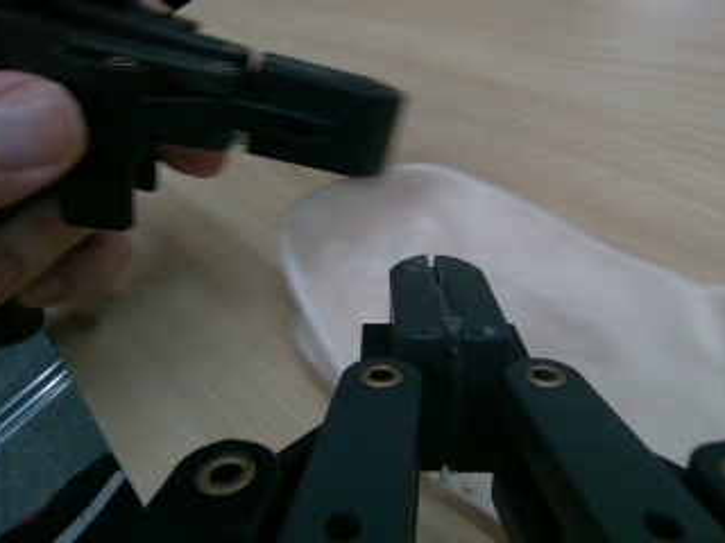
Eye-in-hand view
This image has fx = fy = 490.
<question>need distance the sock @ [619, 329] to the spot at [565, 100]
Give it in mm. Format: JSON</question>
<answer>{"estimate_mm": 108}</answer>
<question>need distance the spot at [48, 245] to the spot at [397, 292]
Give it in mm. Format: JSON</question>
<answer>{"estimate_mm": 116}</answer>
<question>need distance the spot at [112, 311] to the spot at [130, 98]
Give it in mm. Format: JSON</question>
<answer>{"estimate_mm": 118}</answer>
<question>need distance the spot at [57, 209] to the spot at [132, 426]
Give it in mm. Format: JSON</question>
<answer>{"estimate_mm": 74}</answer>
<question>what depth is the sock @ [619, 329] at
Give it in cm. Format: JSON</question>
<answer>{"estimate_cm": 13.5}</answer>
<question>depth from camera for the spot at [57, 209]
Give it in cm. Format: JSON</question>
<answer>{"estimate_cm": 14.8}</answer>
